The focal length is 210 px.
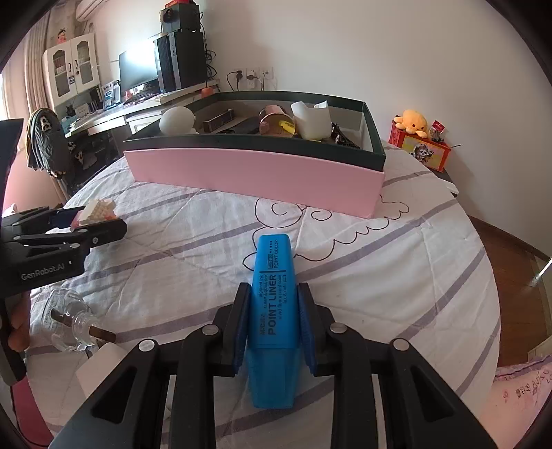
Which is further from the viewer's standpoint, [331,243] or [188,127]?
[188,127]

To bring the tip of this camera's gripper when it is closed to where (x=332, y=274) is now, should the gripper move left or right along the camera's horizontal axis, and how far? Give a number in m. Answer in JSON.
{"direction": "right", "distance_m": 0.038}

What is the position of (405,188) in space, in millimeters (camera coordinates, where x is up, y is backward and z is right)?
(53, -198, 147)

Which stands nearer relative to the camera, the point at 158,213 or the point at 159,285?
the point at 159,285

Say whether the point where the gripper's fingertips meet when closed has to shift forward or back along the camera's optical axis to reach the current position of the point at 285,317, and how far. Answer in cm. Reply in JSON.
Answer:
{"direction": "back", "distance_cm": 3.2}

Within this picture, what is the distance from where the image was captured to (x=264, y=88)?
107.3 centimetres

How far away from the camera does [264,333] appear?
0.09m

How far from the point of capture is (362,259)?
5.47 inches

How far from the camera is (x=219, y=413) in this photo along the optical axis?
0.252 feet

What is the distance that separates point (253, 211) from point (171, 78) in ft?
3.91

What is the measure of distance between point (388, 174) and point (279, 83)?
3.841 feet

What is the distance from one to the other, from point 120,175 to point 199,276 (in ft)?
0.77

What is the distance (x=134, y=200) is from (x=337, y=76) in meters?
1.22

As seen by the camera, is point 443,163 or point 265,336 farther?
point 443,163

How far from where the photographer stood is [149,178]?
0.22 meters

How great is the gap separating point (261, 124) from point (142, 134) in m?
0.16

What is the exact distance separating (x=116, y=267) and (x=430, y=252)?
0.26 metres

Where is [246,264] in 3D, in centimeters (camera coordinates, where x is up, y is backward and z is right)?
(-1.9, -14.0, -1.7)

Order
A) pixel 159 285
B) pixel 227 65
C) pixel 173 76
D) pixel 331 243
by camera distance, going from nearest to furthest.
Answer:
1. pixel 159 285
2. pixel 331 243
3. pixel 173 76
4. pixel 227 65

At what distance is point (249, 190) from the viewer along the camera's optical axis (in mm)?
189

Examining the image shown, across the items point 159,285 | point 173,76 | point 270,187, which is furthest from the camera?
point 173,76

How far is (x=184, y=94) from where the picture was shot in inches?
34.24

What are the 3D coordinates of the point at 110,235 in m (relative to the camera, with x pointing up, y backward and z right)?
(0.001, -0.138, -0.133)

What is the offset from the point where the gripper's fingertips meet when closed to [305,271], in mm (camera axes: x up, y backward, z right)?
(14, -5, 20)

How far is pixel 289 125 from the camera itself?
24.3cm

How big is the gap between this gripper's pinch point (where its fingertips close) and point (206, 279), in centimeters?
4.5

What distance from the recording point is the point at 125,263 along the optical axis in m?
0.14
